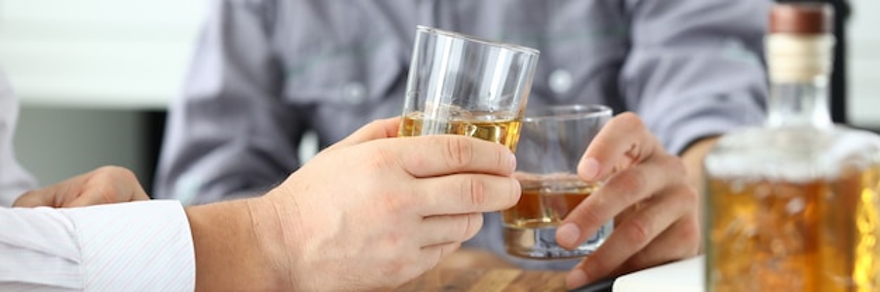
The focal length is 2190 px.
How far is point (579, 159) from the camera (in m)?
1.311
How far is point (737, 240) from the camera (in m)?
0.958
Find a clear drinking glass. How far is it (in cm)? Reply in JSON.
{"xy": [551, 180], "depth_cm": 131.0}
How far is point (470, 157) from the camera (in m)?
1.137
